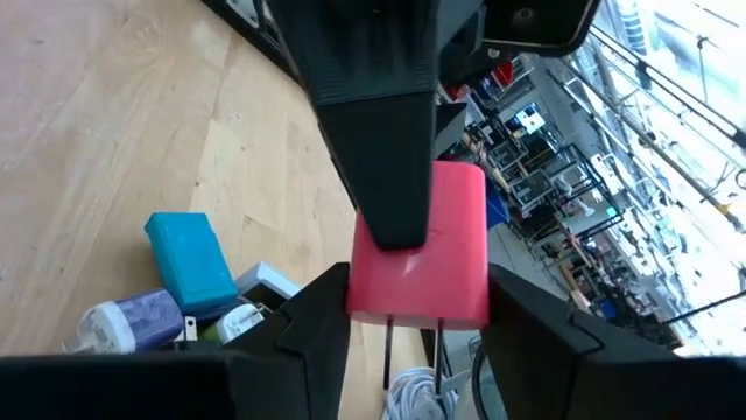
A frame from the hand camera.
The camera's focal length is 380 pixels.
If we want the red plug adapter and the blue block seen at (192, 267) less likely to touch, which way should the blue block seen at (192, 267) be nudged sideways in the picture, left or right? Format: JSON Answer: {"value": "left"}
As a shutter curtain closes across the frame starting from the left, which is hidden last, the blue block seen at (192, 267) or the red plug adapter? Format: JSON Answer: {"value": "the red plug adapter"}
